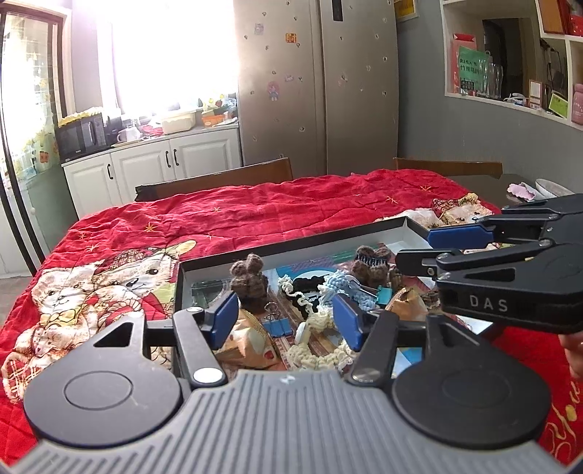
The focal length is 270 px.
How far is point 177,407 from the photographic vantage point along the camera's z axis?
0.047m

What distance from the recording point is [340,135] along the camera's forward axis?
1.393 meters

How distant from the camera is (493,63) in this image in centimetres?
78.9

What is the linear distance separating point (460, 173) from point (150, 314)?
956mm

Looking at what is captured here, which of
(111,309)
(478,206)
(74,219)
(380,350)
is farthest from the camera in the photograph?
(74,219)

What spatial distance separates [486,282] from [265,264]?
0.862 ft

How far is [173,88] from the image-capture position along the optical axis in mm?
1782

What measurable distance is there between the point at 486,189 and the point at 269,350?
71.7cm

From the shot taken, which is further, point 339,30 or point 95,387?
point 339,30

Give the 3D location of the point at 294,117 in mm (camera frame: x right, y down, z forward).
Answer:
(29, -587, 1310)

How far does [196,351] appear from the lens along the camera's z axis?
72 mm

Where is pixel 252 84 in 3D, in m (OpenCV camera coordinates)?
(-0.180, -0.726, 1.194)

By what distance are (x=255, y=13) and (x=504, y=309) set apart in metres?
1.465

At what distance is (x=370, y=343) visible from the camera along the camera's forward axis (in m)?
0.076

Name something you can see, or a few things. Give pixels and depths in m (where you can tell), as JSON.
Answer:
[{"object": "red bear-print blanket", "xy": [255, 208], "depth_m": 0.495}, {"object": "shallow black box", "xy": [292, 242], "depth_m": 0.334}, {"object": "bowl", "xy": [550, 187]}, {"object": "blue binder clip", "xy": [277, 324], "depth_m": 0.246}]

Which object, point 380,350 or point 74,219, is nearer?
point 380,350

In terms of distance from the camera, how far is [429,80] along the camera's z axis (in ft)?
3.724

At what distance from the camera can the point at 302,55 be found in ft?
3.806
